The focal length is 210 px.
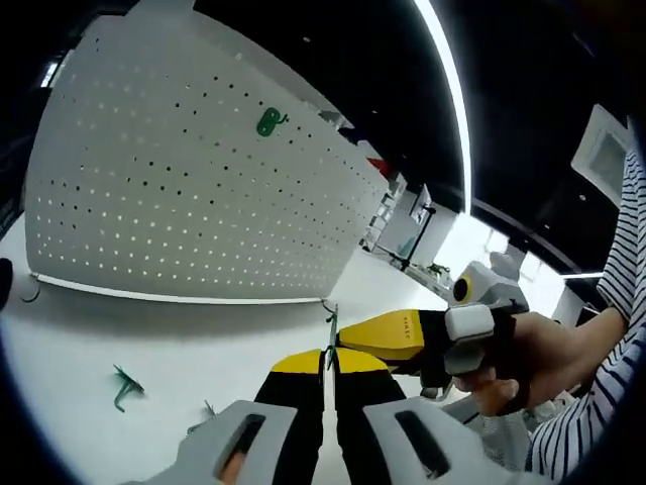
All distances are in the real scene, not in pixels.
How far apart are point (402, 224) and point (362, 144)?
2122 millimetres

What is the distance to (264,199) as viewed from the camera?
0.32 metres

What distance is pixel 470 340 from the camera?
9.6 centimetres

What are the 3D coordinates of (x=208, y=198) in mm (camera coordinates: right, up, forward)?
(-161, 70, 259)

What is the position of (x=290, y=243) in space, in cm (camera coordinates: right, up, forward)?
(-6.7, 1.2, 40.6)

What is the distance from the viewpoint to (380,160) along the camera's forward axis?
4313 millimetres

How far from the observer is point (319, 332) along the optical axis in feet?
1.43

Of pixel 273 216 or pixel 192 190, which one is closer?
pixel 192 190

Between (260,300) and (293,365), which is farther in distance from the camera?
(260,300)

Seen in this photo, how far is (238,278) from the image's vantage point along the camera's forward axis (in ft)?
1.19

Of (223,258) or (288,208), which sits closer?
(223,258)

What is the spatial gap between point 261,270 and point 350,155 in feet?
0.93

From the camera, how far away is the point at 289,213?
371mm

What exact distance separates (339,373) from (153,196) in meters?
0.28

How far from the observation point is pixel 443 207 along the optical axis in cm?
486.2

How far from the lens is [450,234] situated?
183.48 inches

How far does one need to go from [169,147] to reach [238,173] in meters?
0.11

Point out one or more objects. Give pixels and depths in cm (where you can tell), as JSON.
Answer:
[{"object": "striped sleeve", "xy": [616, 304]}, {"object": "white pegboard", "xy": [182, 202], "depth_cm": 23.5}]
